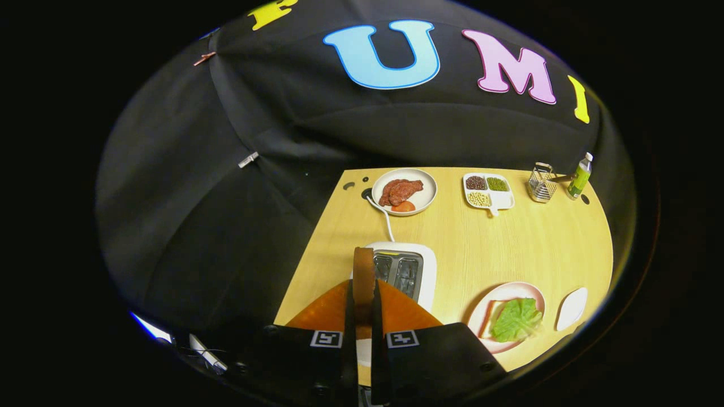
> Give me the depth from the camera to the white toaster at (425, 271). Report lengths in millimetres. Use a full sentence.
From where the picture was taken, the white toaster at (425, 271) is about 232 mm away.
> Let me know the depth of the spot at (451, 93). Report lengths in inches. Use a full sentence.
The estimated depth of the spot at (451, 93) from the camera is 15.8 in.
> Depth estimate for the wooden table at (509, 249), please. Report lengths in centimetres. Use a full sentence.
The distance between the lens and the wooden table at (509, 249) is 35.3 cm.
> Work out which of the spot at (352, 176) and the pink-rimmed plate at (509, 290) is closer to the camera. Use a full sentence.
Comparing the spot at (352, 176) and the pink-rimmed plate at (509, 290), the smaller distance from the camera belongs to the pink-rimmed plate at (509, 290).
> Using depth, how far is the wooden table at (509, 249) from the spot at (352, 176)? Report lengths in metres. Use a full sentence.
The distance of the wooden table at (509, 249) from the spot at (352, 176) is about 0.623 m.
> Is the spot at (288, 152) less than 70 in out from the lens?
yes
